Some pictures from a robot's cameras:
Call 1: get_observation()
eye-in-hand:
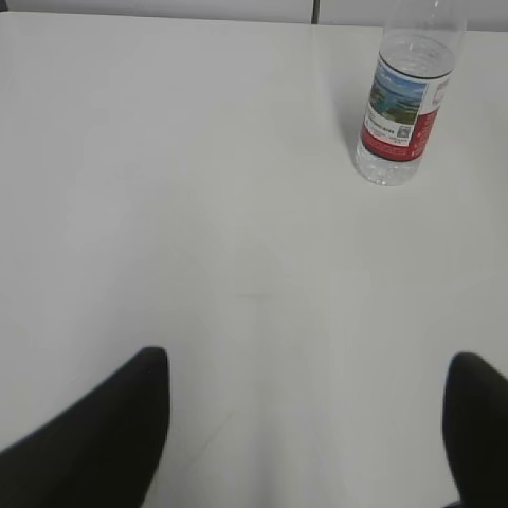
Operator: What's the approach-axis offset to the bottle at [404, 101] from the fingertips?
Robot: about 32.8 cm
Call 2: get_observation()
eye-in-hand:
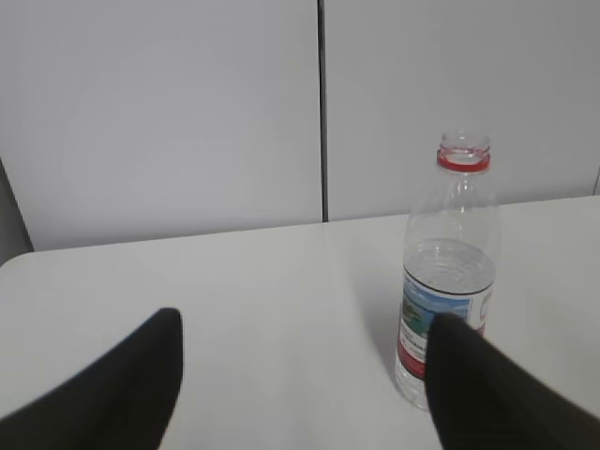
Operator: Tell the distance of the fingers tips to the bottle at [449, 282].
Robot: about 20.4 cm
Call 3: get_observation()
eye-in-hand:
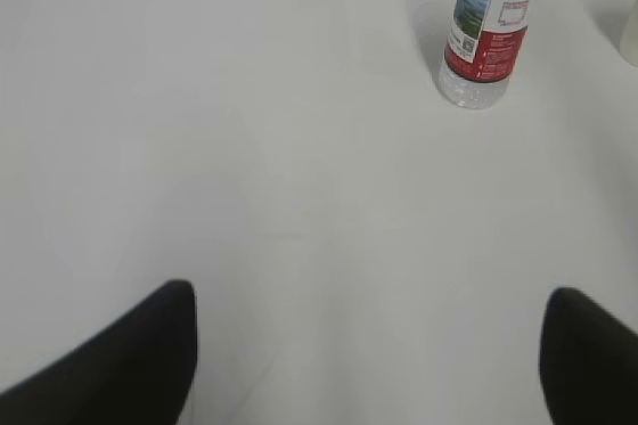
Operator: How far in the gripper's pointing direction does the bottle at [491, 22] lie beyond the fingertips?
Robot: about 31.4 cm
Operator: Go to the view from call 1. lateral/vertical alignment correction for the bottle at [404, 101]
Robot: 7.6 cm to the right / 2.7 cm up
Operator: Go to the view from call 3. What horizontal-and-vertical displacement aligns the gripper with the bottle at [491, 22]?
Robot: 8.6 cm to the right / 2.5 cm up
